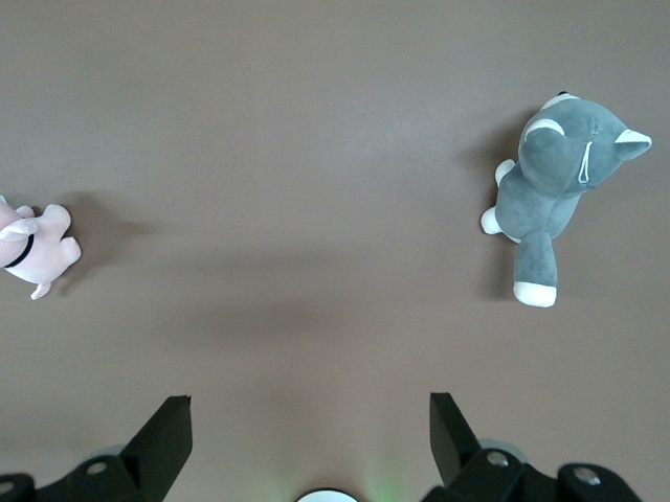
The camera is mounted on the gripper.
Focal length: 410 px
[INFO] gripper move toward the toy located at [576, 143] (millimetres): 283 to the right, 148 up, 305 forward
